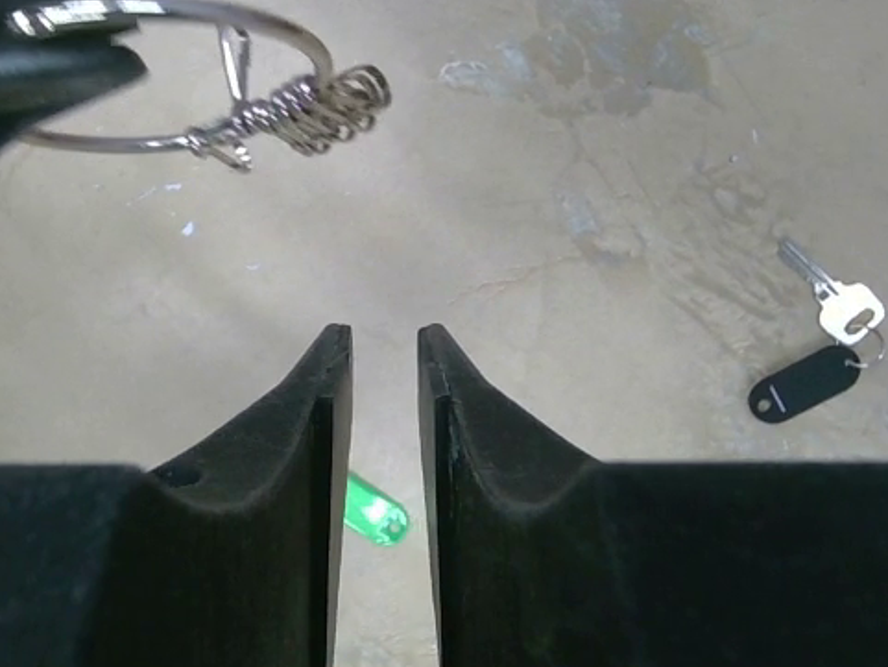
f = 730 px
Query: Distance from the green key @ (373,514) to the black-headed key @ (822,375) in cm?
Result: 21.0cm.
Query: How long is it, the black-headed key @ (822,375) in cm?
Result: 4.9cm.
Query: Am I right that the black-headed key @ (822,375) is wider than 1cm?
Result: Yes.
